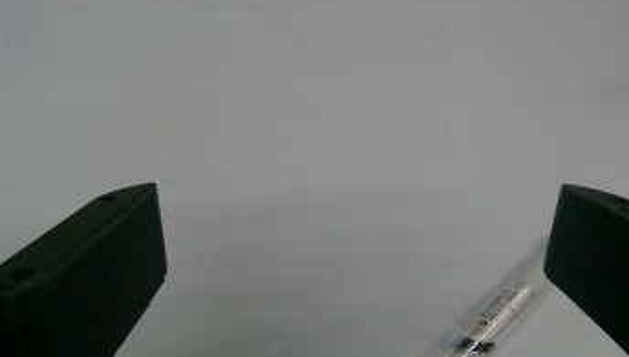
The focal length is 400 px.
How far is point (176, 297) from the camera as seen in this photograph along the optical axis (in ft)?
0.474

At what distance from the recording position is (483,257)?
0.571ft

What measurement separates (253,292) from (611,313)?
11.2cm

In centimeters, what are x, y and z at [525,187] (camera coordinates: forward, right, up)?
(20.1, 11.0, -0.5)

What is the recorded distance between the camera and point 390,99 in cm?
22.1

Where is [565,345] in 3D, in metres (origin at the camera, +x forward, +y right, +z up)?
(0.156, 0.104, -0.069)

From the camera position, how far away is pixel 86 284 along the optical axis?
66 millimetres

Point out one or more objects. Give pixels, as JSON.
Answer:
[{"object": "clear pen", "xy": [469, 352]}]

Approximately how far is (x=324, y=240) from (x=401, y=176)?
0.174ft

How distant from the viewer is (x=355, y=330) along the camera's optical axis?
14.7cm

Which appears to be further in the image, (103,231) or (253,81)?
(253,81)

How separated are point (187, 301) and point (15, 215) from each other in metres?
0.074

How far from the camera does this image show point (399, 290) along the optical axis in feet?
0.521

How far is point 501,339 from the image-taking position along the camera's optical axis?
0.153 m

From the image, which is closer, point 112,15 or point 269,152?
point 269,152

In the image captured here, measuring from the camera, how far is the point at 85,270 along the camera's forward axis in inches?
2.58

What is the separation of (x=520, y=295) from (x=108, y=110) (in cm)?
20.0

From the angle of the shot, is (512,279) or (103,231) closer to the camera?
(103,231)
